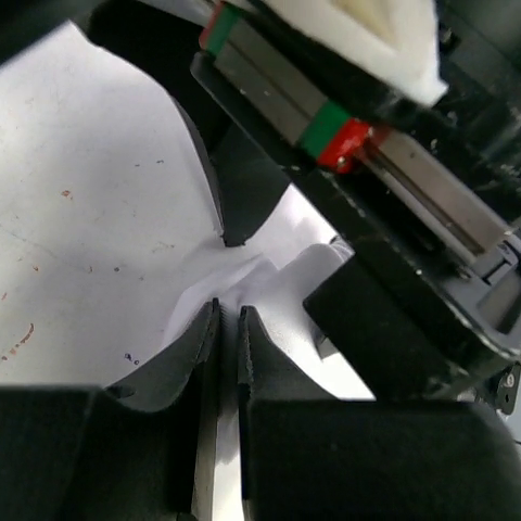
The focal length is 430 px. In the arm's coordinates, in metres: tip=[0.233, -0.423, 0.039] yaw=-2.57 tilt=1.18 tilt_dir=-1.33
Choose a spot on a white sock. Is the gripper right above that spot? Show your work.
White sock: pixel (256, 277)
Where the gripper would land: (191, 316)
Gap right in the picture ≈ 0.015 m
Gap up in the picture ≈ 0.015 m
Picture right, in the arm's axes = (cos(yaw), sin(yaw)) = (cos(-2.57), sin(-2.57)) = (-0.841, -0.541)
Picture up, in the arm's axes = (-sin(yaw), cos(yaw)) = (0.541, -0.841)
Move = gap right · picture right + gap up · picture up = 0.015 · (-0.841, -0.541) + 0.015 · (0.541, -0.841) = (-0.004, -0.021) m
Goal = tip + move = (0.233, -0.423) + (-0.004, -0.021) = (0.229, -0.444) m
Distance to move = √((-0.004)² + (-0.021)²) = 0.021 m
Lined up (within 0.02 m)? 0.021 ≥ 0.02, so no
